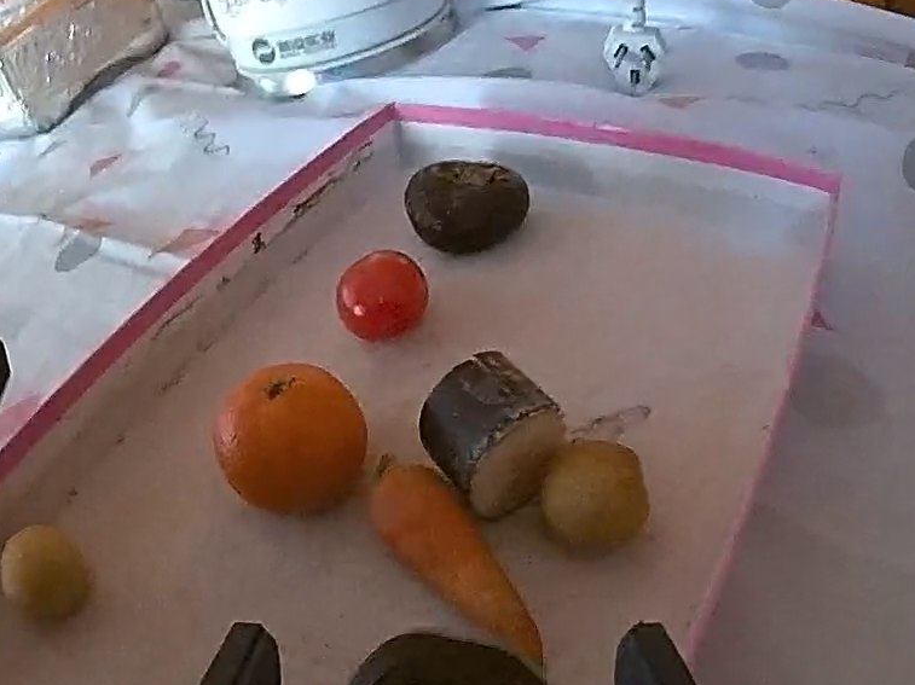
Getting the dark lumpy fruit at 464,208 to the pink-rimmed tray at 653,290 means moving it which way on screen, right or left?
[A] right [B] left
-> A
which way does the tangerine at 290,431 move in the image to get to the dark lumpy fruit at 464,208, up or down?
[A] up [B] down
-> A
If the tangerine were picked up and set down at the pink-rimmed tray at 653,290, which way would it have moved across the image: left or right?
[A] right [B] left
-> A
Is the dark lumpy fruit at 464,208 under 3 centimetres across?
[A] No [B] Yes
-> A
